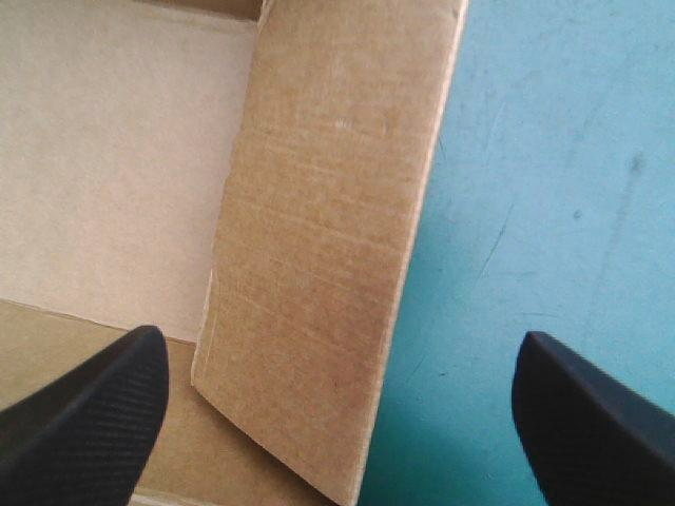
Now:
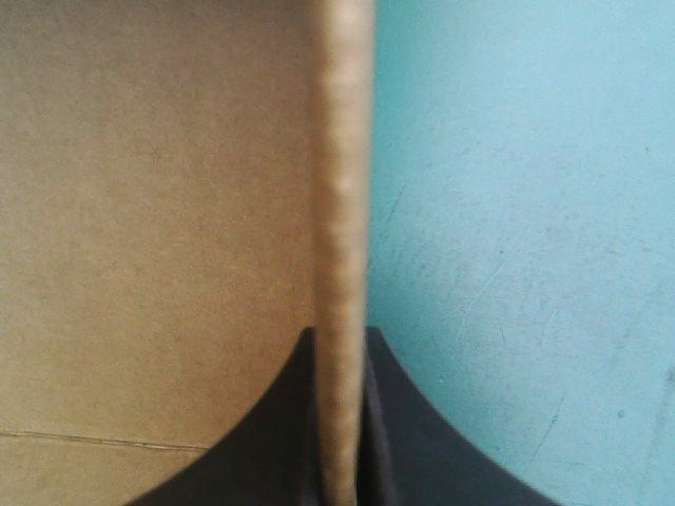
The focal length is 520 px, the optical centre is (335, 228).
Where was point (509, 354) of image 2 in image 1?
[451, 165]
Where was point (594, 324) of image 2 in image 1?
[549, 114]
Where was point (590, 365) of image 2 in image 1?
[543, 164]
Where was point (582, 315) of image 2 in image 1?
[536, 106]
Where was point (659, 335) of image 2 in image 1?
[624, 118]
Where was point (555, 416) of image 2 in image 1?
[504, 227]
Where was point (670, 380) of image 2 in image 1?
[634, 170]
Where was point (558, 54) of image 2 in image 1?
out of view
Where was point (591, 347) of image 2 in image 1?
[545, 143]
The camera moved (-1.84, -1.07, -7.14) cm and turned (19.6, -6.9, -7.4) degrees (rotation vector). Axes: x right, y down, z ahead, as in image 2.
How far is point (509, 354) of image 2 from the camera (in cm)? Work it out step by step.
In image 1: (451, 165)
Lens distortion: small
Without the rotation = (451, 165) rotated by (-19.6, 6.9, 7.4) degrees = (519, 367)
Disparity in y = 367 - 354 = 13 px
Pixels from centre = 367 - 228 = 139 px
Depth = (focal length * move down - pixels from centre * move ahead) / disparity = (520 * (-1.07) - 139 * (-7.14)) / 13 = (-556.4 - (-992.46)) / 13 = 436.06 / 13 = 33.5 cm
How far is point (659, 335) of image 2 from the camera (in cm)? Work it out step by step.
In image 1: (624, 118)
Lens distortion: small
Without the rotation = (624, 118) rotated by (-19.6, 6.9, 7.4) degrees = (713, 342)
Disparity in x = 713 - 659 = 54 px
Pixels from centre = 713 - 335 = 378 px
Depth = (focal length * move right - pixels from centre * move ahead) / disparity = (520 * (-1.84) - 378 * (-7.14)) / 54 = (-956.8 - (-2698.92)) / 54 = 1742.12 / 54 = 32.3 cm
